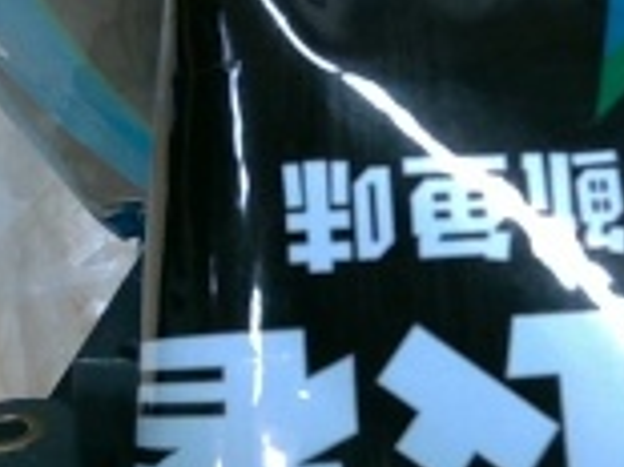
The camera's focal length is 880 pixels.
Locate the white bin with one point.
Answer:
I can't see the white bin here.
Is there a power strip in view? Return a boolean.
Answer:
False
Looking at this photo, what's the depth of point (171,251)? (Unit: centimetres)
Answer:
About 6.8 cm.
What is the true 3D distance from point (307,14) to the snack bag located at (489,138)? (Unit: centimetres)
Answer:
About 1.6 cm.
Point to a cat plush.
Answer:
I don't see any cat plush in this image.
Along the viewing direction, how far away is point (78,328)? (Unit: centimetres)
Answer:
About 23.0 cm.
